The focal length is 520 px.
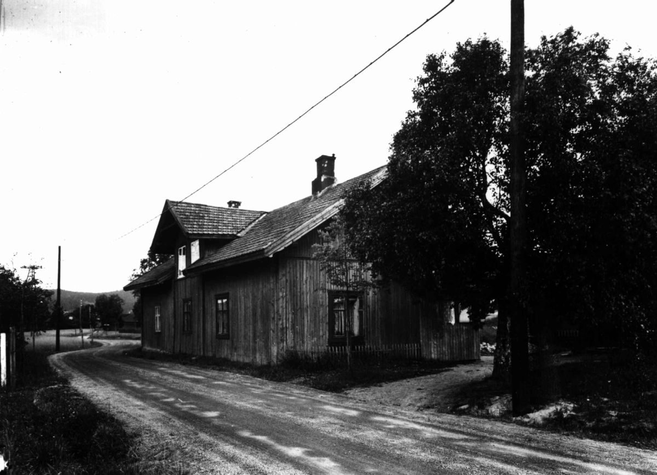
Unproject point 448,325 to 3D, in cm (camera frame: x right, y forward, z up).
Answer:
(439, 1903, -323)

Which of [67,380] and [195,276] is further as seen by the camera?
[195,276]

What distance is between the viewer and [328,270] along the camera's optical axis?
15.8m

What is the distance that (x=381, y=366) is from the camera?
53.4 ft

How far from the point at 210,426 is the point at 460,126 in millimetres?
7394

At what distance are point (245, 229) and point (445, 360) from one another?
459 inches

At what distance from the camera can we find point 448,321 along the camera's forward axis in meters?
19.1

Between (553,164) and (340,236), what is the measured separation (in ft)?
28.9

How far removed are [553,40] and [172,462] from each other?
9.73 meters

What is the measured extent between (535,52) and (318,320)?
37.8 ft

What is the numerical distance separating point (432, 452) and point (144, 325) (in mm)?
29624

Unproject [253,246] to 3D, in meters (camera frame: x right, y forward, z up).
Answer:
(-2.76, 19.22, -0.33)

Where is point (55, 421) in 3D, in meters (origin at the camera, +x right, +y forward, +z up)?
(-4.00, 7.62, -2.70)

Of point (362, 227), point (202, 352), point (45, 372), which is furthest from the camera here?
point (202, 352)

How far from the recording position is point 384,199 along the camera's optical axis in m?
12.0

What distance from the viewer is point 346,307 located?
17.3m

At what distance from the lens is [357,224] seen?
13.1m

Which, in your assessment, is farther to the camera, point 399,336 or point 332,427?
point 399,336

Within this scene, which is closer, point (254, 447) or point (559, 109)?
point (254, 447)

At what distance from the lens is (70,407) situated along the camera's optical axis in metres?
8.58

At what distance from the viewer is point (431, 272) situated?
10836mm

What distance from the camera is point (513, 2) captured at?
9.52 m

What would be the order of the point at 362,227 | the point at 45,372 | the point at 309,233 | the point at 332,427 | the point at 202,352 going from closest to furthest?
the point at 332,427 < the point at 362,227 < the point at 45,372 < the point at 309,233 < the point at 202,352
